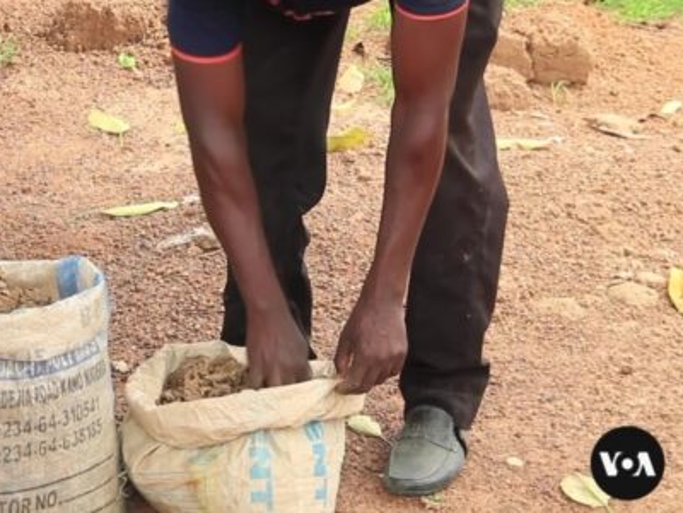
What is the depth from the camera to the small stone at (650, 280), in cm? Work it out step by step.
Edge pixels: (634, 276), (666, 282)
Actual size across the line of sight ≈ 9.0 cm
Size in the image = sqrt((666 - 634)^2 + (282 - 276)^2) = 33 px
Focal length ≈ 1470 px
Distance from the camera = focal length * actual size / size in the image = 1470 * 9.0 / 33 = 400.9 cm
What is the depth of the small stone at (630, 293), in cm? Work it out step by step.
Edge pixels: (609, 287), (657, 302)
Actual size across the line of sight ≈ 13.6 cm
Size in the image = sqrt((657 - 609)^2 + (302 - 287)^2) = 50 px
Distance from the camera = focal length * actual size / size in the image = 1470 * 13.6 / 50 = 399.8 cm
